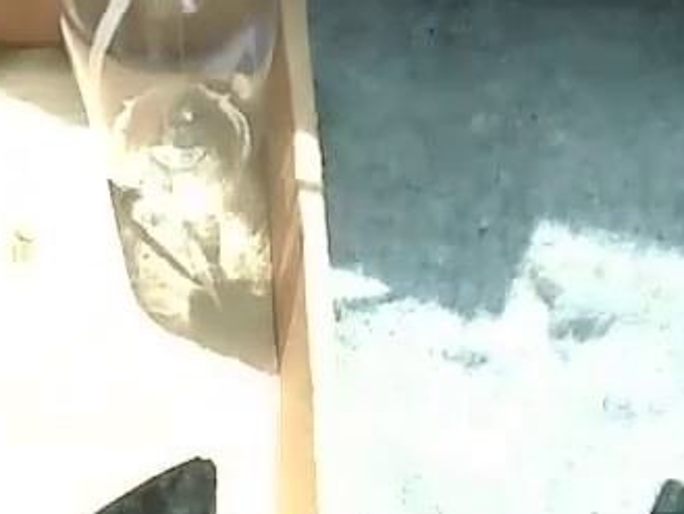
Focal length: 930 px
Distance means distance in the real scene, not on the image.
The distance of the point at <624, 127> from the point at <292, 363> is about 0.122m.
The z-distance from the camera to the point at <84, 350> is 0.230m.
The range from the camera to the point at <624, 127> is 0.274m.
The scene depth at the point at <366, 48> is 0.269m.
The distance from the camera to the point at <292, 363> is 0.222m.
As the crow flies, the point at <84, 350> to the point at <77, 194> is 0.041m.
